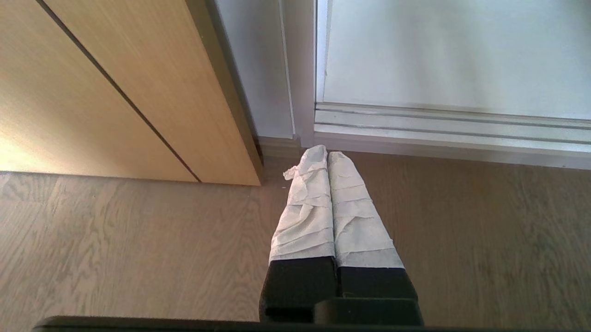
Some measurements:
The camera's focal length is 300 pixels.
### Which is nearer in depth, the spot at pixel column 82, row 292 or the tan panel at column 115, row 92?
The tan panel at column 115, row 92, it seems.

### i need the depth for the spot at pixel column 24, row 265
A rough figure will do.
It's about 0.66 m away.

### Range to the spot at pixel column 245, row 241? A rough figure will do.
Close to 0.67 m.

### The spot at pixel column 202, row 147 or the spot at pixel column 339, row 69: which one is nearer the camera?
The spot at pixel column 202, row 147 is closer.

### Depth to the spot at pixel column 22, row 60, please. A rough figure will do.
Close to 0.37 m.

### What's the camera depth reading for the spot at pixel column 486, row 221? A rough figure will do.
It's about 0.69 m away.

### How far would I have to move to get from the spot at pixel column 82, row 292 to the spot at pixel column 245, row 241 in a straight line? A rough figure will do.
roughly 0.35 m

